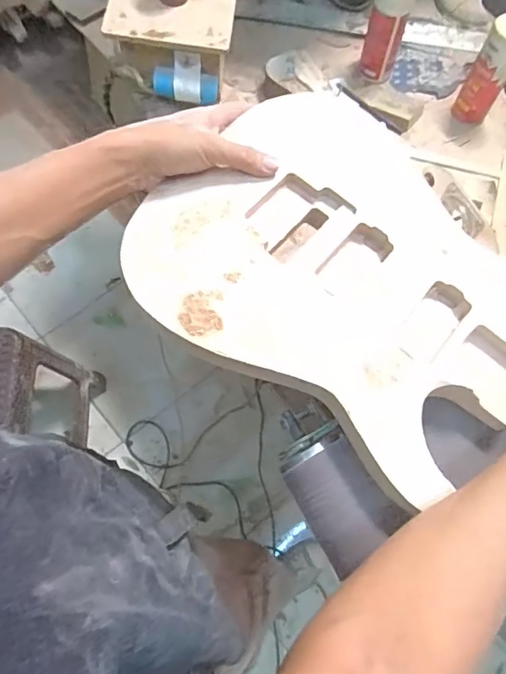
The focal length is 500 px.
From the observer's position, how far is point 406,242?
17.82 inches

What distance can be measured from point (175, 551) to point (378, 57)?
884mm

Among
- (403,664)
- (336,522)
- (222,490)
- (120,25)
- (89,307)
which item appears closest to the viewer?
(403,664)

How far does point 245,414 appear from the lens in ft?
4.545

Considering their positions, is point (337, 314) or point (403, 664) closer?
point (403, 664)

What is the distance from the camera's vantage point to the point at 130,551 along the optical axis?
1.237ft

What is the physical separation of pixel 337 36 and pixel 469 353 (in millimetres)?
831

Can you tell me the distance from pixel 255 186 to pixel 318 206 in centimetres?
6.3

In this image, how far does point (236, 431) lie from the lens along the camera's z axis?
1379 mm

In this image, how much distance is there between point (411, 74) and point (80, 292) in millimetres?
1096

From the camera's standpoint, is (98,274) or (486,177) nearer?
(486,177)

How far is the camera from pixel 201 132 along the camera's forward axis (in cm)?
43.9

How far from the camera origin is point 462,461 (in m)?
0.428

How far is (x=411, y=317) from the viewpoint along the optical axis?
0.431m

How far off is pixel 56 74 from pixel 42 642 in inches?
77.86

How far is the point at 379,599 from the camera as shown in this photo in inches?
11.61

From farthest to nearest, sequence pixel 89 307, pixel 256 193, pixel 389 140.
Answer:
pixel 89 307 > pixel 389 140 > pixel 256 193

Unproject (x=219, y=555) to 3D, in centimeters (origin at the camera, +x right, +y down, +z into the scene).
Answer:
(-4.1, 27.9, 64.7)

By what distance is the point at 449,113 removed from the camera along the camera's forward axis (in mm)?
913

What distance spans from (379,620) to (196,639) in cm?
15.7

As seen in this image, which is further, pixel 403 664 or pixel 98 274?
pixel 98 274

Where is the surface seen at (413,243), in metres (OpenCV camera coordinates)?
(0.150, -0.087, 0.452)

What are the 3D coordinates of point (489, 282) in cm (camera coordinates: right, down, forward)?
(21.8, -5.0, 44.5)
